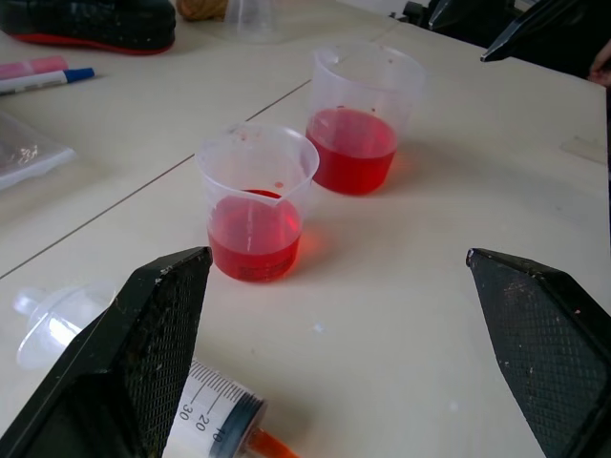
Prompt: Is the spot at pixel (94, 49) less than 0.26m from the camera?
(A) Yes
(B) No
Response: (B) No

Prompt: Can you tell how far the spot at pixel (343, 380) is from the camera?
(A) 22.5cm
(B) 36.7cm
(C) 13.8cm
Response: (A) 22.5cm

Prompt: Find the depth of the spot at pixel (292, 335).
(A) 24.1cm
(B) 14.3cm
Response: (A) 24.1cm

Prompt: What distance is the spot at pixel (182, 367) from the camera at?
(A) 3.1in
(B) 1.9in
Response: (A) 3.1in

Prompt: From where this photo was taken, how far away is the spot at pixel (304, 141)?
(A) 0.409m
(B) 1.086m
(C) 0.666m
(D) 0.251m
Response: (D) 0.251m

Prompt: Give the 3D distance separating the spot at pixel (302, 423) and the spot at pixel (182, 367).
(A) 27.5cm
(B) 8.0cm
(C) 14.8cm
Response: (C) 14.8cm

